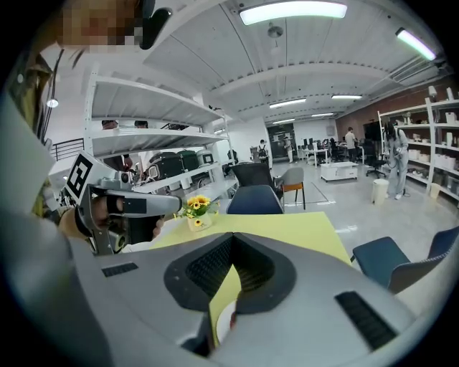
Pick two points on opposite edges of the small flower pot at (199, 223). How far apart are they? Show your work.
Physical size ~ 12.3 cm
Edges: (188, 226), (211, 219)
Apparent size = sqrt((211 - 188)**2 + (226 - 219)**2) = 24 px
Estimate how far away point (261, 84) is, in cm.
230.7
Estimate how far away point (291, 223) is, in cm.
44.0
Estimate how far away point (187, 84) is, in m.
1.646
